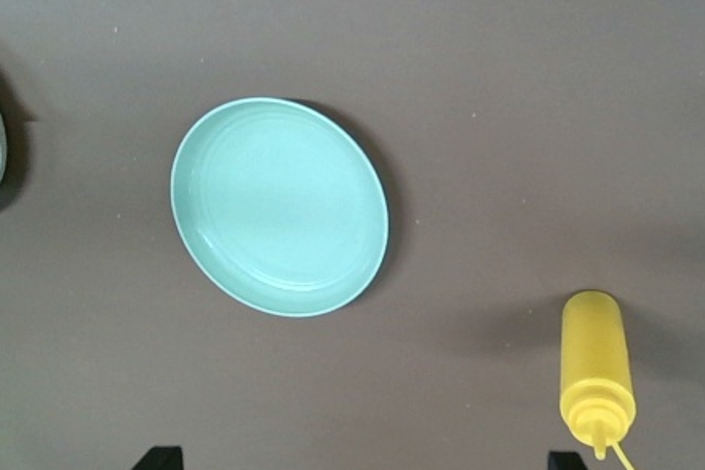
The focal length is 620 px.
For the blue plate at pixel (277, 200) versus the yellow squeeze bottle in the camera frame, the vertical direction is up.
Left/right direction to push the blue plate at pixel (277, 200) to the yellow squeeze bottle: right.
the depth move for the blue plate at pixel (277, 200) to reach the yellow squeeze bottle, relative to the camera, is closer
